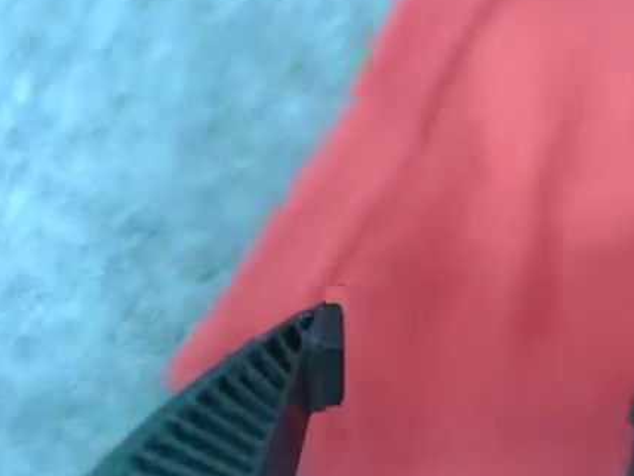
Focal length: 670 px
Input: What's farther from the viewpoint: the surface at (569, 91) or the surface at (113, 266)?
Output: Looks like the surface at (113, 266).
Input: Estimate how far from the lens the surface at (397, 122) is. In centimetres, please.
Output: The surface at (397, 122) sits about 13.5 cm away.
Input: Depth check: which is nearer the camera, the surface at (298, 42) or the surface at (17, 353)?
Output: The surface at (298, 42), it seems.
